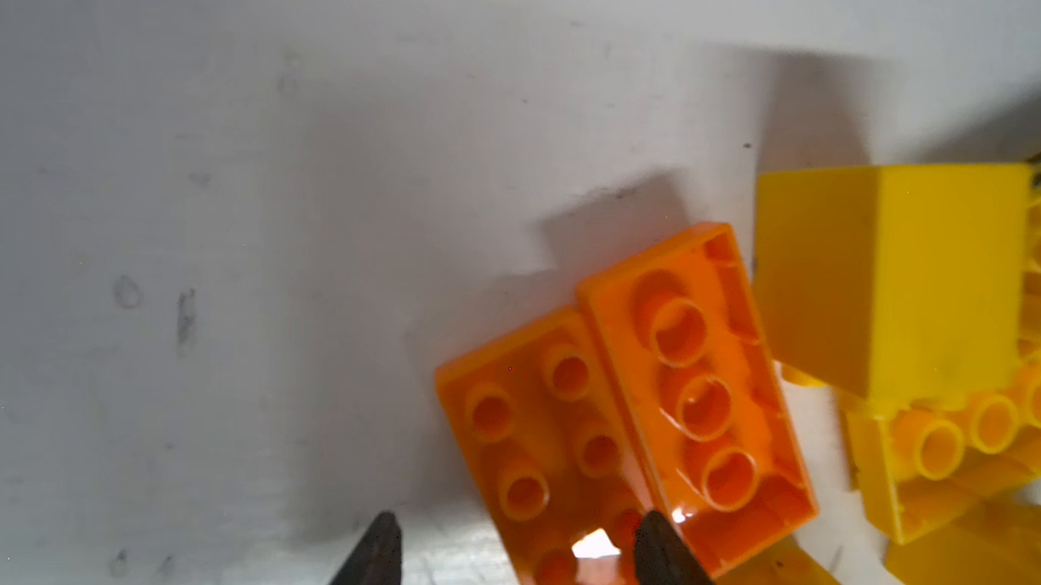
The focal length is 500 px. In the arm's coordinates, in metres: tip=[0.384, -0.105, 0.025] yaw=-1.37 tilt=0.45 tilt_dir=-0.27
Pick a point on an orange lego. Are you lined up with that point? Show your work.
Orange lego: pixel (669, 306)
Spot straight below the gripper: (507, 528)
Gap right in the picture ≈ 0.032 m
Gap up in the picture ≈ 0.040 m
Picture right, in the arm's axes = (cos(yaw), sin(yaw)) = (cos(-1.37), sin(-1.37)) = (0.199, -0.980)
Picture up, in the arm's axes = (-sin(yaw), cos(yaw)) = (0.980, 0.199)
Move = gap right × picture right + gap up × picture up = 0.032 × (0.199, -0.980) + 0.040 × (0.980, 0.199) = (0.046, -0.023) m
Goal = tip + move = (0.384, -0.105) + (0.046, -0.023) = (0.430, -0.128) m
Distance to move = √(0.046² + (-0.023)²) = 0.051 m
Lined up (within 0.02 m)? 0.051 ≥ 0.02, so no
